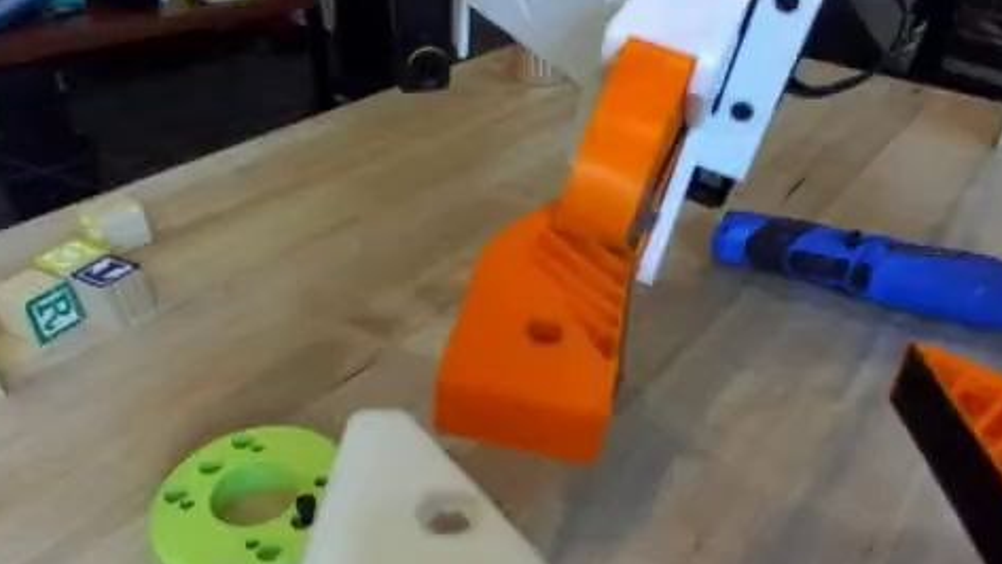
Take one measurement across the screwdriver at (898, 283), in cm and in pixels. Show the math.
Actual span ≈ 4.2 cm
Endpoints: (893, 309), (906, 244)
Span in the image = √((906 - 893)² + (309 - 244)²) = 66 px
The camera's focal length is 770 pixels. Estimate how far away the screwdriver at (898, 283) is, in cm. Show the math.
Distance from the camera = focal length × actual span / span in the image = 770 × 4.2 / 66 = 49.0 cm
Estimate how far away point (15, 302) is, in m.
0.45
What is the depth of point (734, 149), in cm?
28.4
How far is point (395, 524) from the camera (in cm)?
10.2
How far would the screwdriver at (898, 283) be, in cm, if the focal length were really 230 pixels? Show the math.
Distance from the camera = focal length × actual span / span in the image = 230 × 4.2 / 66 = 14.6 cm
